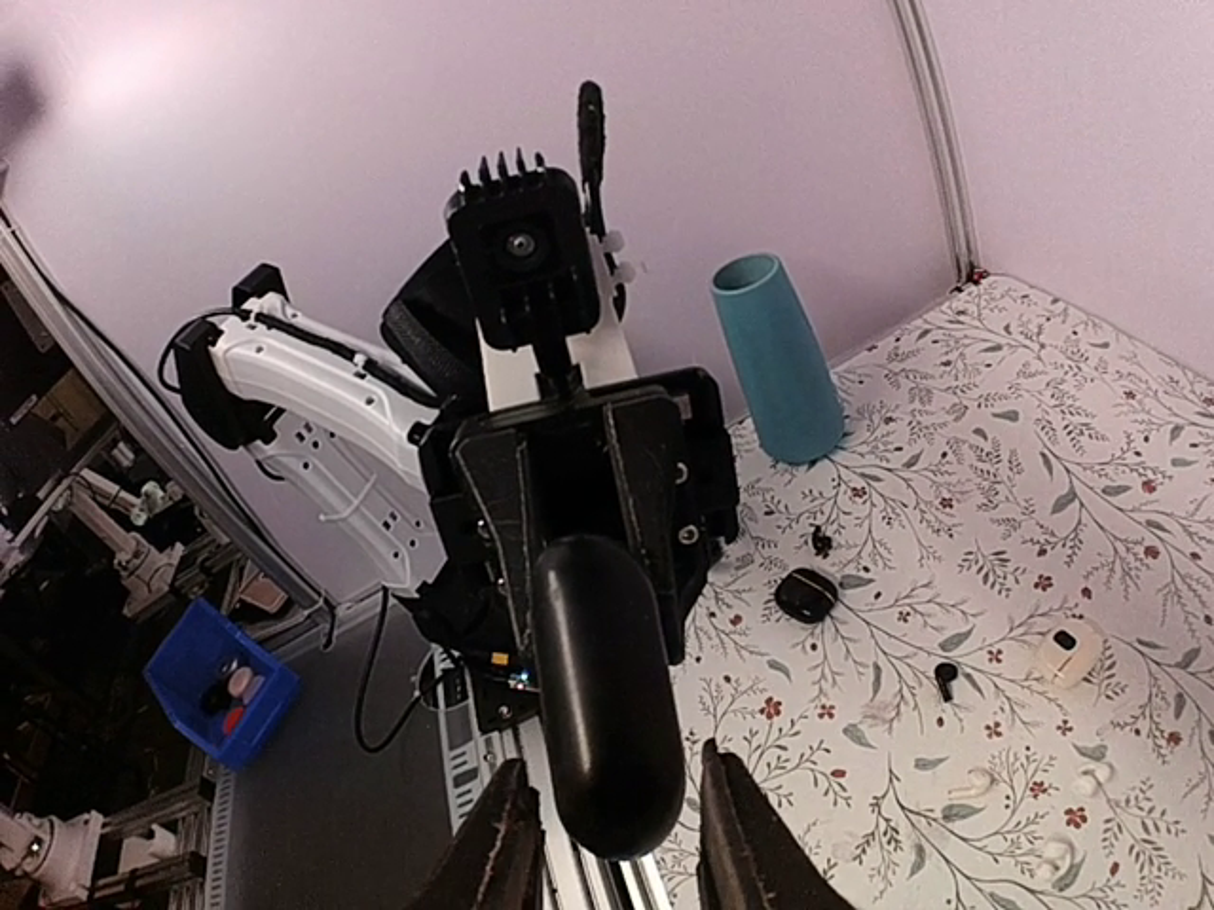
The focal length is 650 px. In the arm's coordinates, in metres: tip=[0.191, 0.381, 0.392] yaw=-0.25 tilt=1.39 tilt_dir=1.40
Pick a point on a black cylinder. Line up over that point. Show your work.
Black cylinder: at (600, 653)
Where the gripper would land: (654, 813)
Gap right in the image ≈ -0.004 m
Gap up in the image ≈ 0.029 m
Image right, in the arm's axes = (cos(yaw), sin(yaw)) = (cos(-0.25), sin(-0.25)) = (0.969, -0.247)
Image up, in the arm's axes = (-sin(yaw), cos(yaw)) = (0.247, 0.969)
Move = gap right × image right + gap up × image up = -0.004 × (0.969, -0.247) + 0.029 × (0.247, 0.969) = (0.003, 0.029) m
New position = tip + move = (0.191, 0.381) + (0.003, 0.029) = (0.194, 0.410) m
Length of the move = √(0.003² + 0.029²) = 0.029 m
Lined up before moving (within 0.02 m)? 0.029 ≥ 0.02, so no
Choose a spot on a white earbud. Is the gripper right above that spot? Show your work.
White earbud: at (979, 778)
Where the gripper would land: (654, 813)
Gap right in the image ≈ 0.108 m
Gap up in the image ≈ 0.107 m
Image right, in the arm's axes = (cos(yaw), sin(yaw)) = (cos(-0.25), sin(-0.25)) = (0.969, -0.247)
Image up, in the arm's axes = (-sin(yaw), cos(yaw)) = (0.247, 0.969)
Move = gap right × image right + gap up × image up = 0.108 × (0.969, -0.247) + 0.107 × (0.247, 0.969) = (0.131, 0.077) m
New position = tip + move = (0.191, 0.381) + (0.131, 0.077) = (0.322, 0.458) m
Length of the move = √(0.131² + 0.077²) = 0.152 m
Lined up (within 0.02 m)? 0.152 ≥ 0.02, so no
